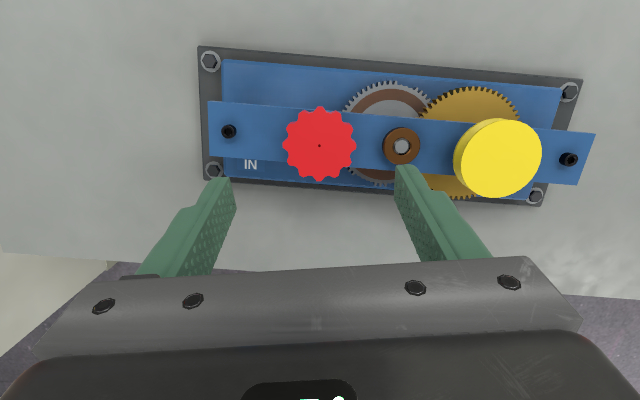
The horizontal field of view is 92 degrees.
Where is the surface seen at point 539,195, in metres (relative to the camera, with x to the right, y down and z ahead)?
(0.220, -0.005, 0.313)

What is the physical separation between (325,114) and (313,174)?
0.04 meters

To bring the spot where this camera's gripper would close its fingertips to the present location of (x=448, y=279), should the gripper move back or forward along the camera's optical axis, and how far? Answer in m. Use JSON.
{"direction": "back", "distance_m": 0.092}

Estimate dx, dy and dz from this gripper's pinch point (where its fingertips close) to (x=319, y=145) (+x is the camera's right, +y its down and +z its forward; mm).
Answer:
(3, -30, 46)

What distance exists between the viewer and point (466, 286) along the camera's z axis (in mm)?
69

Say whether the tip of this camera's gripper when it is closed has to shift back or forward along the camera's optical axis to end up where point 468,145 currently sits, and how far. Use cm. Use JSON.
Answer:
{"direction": "forward", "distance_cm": 3.8}

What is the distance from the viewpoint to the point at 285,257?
1.162 feet

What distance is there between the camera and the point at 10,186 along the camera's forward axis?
0.33 meters

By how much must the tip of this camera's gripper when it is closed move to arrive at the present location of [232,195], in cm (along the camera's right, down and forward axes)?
(-4.2, 0.4, -0.1)

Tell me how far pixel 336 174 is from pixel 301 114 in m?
0.04

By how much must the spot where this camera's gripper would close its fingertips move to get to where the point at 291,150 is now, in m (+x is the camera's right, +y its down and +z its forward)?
(-0.015, -0.026, 0.041)

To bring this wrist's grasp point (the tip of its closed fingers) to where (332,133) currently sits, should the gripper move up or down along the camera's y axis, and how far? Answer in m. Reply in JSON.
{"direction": "up", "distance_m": 0.036}

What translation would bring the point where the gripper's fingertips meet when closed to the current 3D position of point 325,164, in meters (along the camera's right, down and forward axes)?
(0.007, -0.017, 0.044)

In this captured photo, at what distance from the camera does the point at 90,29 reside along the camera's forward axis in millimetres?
278

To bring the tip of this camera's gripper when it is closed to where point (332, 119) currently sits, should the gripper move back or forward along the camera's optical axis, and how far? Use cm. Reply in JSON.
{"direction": "forward", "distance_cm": 3.4}

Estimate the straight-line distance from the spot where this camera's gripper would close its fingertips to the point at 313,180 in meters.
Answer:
0.14

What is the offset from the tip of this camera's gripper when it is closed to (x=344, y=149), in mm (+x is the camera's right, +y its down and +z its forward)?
(19, -27, 40)

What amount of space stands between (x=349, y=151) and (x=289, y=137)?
0.131 feet

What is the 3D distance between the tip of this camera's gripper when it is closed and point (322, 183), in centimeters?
14.0

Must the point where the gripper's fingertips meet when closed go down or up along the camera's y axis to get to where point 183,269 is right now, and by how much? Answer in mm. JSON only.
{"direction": "down", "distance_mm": 30}
